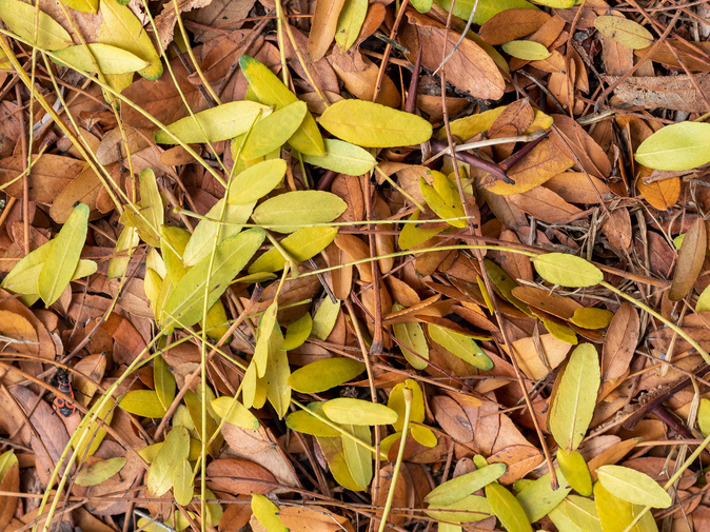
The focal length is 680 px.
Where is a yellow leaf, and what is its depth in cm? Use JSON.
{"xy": [374, 124], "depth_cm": 26.4}
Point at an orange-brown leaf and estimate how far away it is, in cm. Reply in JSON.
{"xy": [689, 260], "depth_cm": 27.0}
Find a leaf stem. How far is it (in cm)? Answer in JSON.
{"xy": [662, 320], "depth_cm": 26.6}
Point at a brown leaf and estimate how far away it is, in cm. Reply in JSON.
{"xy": [676, 92], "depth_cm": 26.9}
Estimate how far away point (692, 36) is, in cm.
27.6
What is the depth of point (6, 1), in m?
0.269
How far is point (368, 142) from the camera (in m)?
0.265
